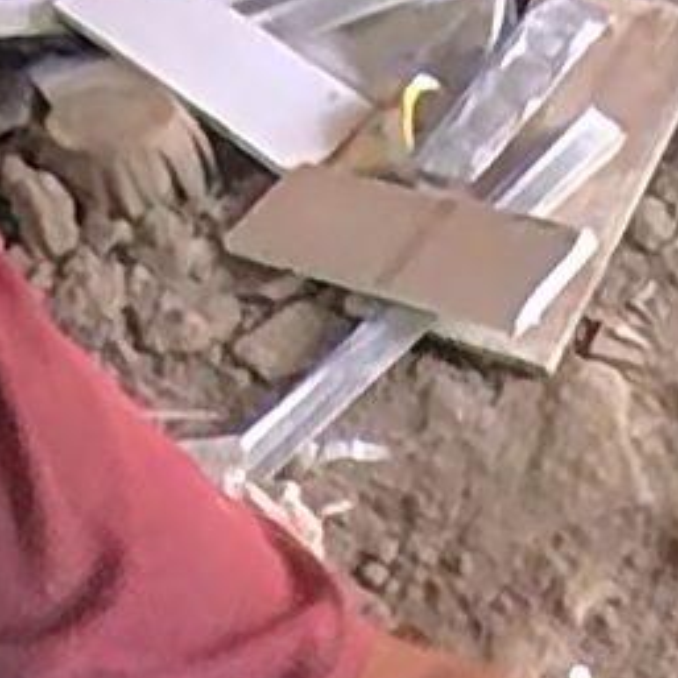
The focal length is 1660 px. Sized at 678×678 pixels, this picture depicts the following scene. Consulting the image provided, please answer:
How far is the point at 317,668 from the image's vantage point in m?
0.27

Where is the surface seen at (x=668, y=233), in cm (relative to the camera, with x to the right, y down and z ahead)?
(19.2, -6.1, 96.8)

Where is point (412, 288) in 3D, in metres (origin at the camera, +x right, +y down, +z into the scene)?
(0.039, -0.026, 0.879)

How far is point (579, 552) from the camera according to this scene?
784 millimetres

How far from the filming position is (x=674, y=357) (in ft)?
2.89

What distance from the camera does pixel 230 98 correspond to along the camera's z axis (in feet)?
3.40

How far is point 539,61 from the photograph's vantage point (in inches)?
40.59

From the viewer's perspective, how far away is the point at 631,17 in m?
1.07

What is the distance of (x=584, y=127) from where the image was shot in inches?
38.26

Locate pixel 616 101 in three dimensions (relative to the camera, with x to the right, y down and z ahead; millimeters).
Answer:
(165, -141, 992)

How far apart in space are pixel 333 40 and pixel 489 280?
0.28 m

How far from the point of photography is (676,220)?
3.204ft

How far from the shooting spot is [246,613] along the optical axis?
10.73 inches
